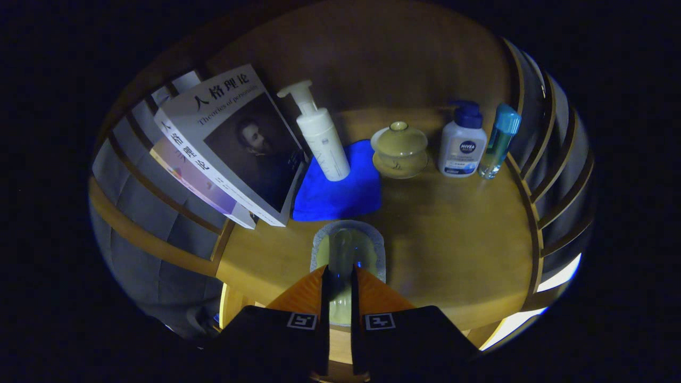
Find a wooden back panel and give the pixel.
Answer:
(373,64)

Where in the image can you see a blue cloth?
(340, 191)

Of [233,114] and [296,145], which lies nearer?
[233,114]

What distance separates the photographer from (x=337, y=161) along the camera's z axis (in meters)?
0.264

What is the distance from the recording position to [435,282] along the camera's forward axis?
0.165 metres

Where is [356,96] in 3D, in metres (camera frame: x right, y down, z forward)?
(0.020, -0.184, 0.227)

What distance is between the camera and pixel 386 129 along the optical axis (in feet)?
0.857

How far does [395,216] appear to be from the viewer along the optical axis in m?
0.236

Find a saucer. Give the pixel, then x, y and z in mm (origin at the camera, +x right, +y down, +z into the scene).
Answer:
[399,174], at (84, -42, 252)

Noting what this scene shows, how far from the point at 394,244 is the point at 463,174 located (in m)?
0.160

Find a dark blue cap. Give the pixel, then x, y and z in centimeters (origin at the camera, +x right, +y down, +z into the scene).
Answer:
(467,115), at (14.6, -11.2, 14.2)

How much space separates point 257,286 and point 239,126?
11.05 inches

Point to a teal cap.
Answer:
(507,119)

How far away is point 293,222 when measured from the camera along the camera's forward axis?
0.281 m

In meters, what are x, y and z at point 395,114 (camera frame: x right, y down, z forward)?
(0.083, -0.157, 0.244)

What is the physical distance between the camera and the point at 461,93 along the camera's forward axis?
0.542ft

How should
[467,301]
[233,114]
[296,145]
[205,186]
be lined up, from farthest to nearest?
[296,145] → [205,186] → [233,114] → [467,301]

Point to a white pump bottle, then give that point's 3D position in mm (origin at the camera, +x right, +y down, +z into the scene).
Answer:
(321, 141), at (-31, -92, 231)

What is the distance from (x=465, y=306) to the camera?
12.9cm

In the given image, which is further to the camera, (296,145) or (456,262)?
(296,145)

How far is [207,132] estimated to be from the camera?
0.141 m

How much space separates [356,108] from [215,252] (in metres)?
0.405

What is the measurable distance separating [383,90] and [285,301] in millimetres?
300
